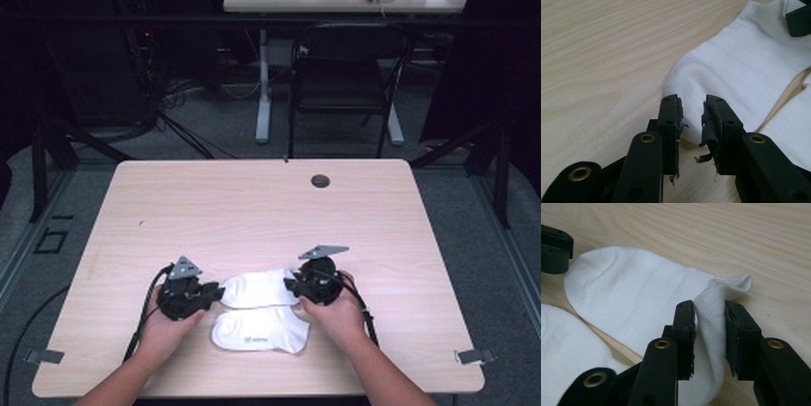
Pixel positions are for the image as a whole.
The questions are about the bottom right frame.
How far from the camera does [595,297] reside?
0.171 metres

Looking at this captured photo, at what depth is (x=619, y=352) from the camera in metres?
0.140

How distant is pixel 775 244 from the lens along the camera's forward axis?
14.7cm

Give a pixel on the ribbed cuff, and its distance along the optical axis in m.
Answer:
(711, 302), 0.090 m

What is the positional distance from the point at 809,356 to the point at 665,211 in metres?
0.189

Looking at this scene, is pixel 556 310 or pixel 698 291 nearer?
pixel 698 291

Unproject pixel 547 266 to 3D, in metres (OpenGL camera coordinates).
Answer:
(-0.109, 0.033, -0.165)

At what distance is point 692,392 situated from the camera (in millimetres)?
91

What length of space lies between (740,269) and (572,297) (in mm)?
153

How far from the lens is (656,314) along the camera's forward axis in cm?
14.7

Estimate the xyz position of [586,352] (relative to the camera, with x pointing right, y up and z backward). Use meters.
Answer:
(-0.066, -0.035, -0.142)

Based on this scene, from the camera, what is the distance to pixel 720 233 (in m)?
0.168

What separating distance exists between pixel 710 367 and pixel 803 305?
82 millimetres

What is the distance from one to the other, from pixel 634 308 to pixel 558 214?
19.9 centimetres

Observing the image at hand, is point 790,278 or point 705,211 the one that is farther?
point 705,211

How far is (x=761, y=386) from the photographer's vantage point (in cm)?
6.3

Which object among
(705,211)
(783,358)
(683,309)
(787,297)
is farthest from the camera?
(705,211)
